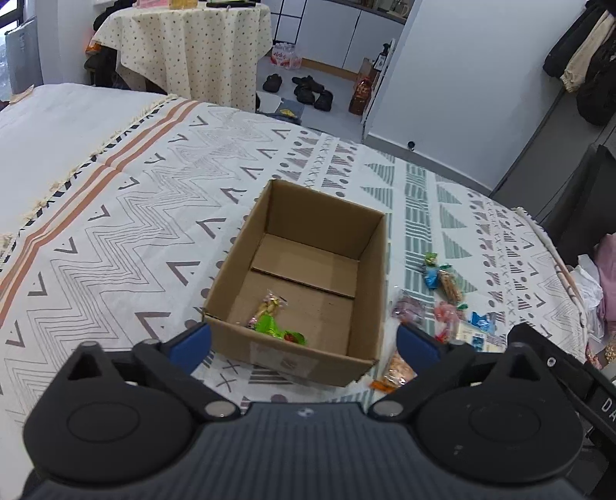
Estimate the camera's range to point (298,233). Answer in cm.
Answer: 39 cm
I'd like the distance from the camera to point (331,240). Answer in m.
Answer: 0.39 m
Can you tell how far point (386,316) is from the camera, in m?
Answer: 0.37 m
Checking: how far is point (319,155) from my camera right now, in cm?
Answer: 58 cm
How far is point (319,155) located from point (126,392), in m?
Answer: 0.58 m
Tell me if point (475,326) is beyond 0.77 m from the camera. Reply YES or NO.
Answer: NO
